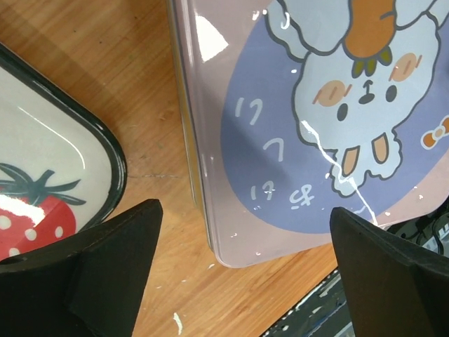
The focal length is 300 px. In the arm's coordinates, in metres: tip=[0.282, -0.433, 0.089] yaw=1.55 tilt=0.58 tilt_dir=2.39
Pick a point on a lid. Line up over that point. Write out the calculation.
Lid: pixel (332, 111)
Where the gripper would land: (234, 196)
Error right in the image ≈ 0.052 m
Error up in the image ≈ 0.042 m
Image right, in the arm's axes = (cos(yaw), sin(yaw)) = (cos(1.55), sin(1.55)) = (0.021, 1.000)
Image up, in the arm's axes = (-sin(yaw), cos(yaw)) = (-1.000, 0.021)
Move = error right · image right + error up · image up = 0.052 · (0.021, 1.000) + 0.042 · (-1.000, 0.021) = (-0.041, 0.053) m
New position = tip + move = (0.282, -0.433) + (-0.041, 0.053) = (0.241, -0.380) m
Distance to move = √((-0.041)² + 0.053²) = 0.067 m
Lined up before moving (within 0.02 m)? 0.067 ≥ 0.02, so no
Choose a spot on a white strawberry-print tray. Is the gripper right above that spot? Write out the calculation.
White strawberry-print tray: pixel (35, 161)
Where the gripper would land: (234, 196)
Error right in the image ≈ -0.097 m
Error up in the image ≈ 0.012 m
Image right, in the arm's axes = (cos(yaw), sin(yaw)) = (cos(1.55), sin(1.55)) = (0.021, 1.000)
Image up, in the arm's axes = (-sin(yaw), cos(yaw)) = (-1.000, 0.021)
Move = error right · image right + error up · image up = -0.097 · (0.021, 1.000) + 0.012 · (-1.000, 0.021) = (-0.014, -0.097) m
New position = tip + move = (0.282, -0.433) + (-0.014, -0.097) = (0.268, -0.530) m
Distance to move = √((-0.014)² + (-0.097)²) = 0.098 m
Lined up (within 0.02 m)? 0.098 ≥ 0.02, so no
